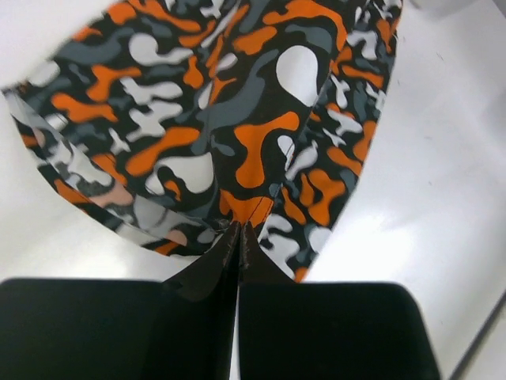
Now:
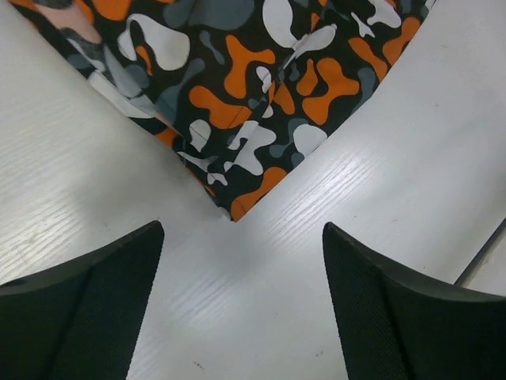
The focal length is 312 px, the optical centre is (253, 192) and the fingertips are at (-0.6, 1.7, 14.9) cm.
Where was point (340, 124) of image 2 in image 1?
[339, 218]
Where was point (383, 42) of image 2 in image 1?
[353, 146]
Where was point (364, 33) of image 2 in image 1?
[338, 143]
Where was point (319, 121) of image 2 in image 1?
[324, 222]
